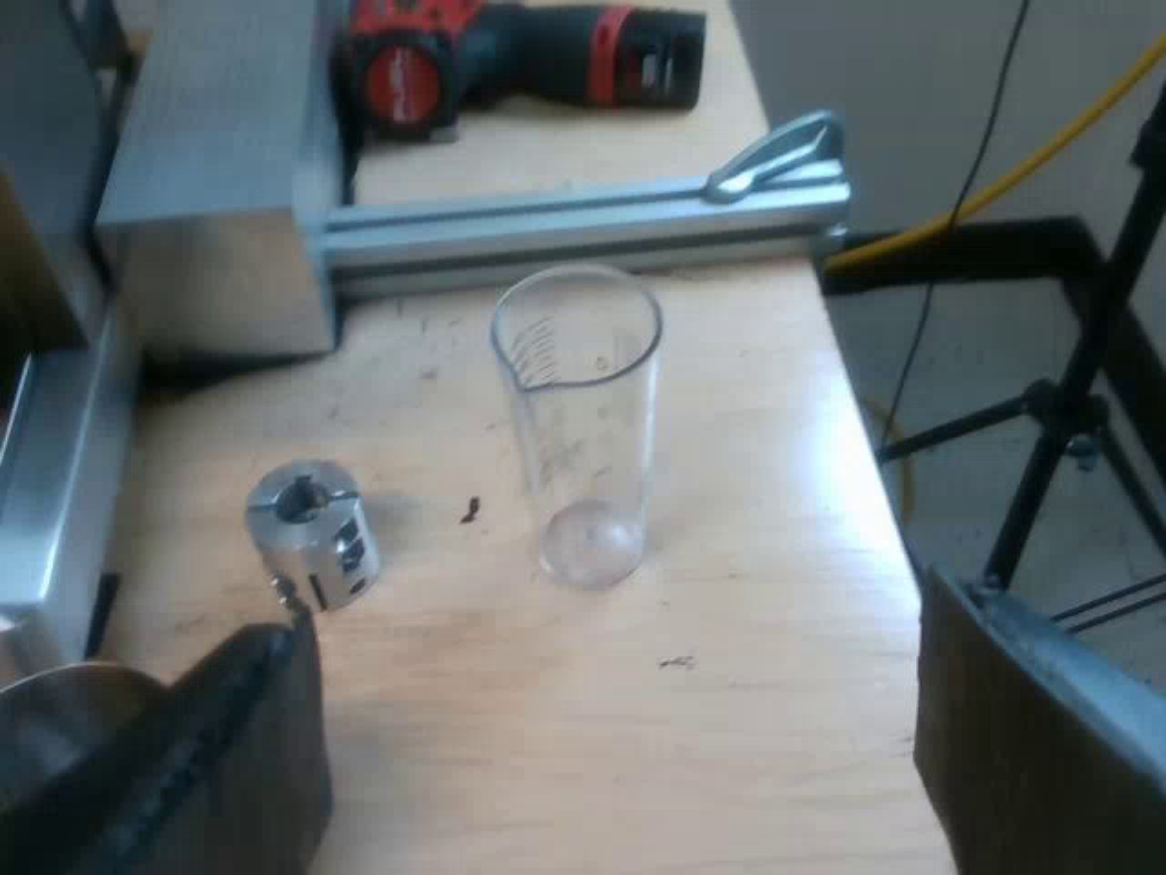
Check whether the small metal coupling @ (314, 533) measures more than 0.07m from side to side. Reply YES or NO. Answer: NO.
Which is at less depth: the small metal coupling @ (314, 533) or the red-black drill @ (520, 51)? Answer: small metal coupling
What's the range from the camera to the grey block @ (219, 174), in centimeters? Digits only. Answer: 46.1
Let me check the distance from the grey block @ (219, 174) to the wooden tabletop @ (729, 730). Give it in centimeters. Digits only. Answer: 30.1
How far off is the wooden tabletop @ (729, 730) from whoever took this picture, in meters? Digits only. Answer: 0.382
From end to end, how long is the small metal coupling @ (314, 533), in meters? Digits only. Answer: 0.057
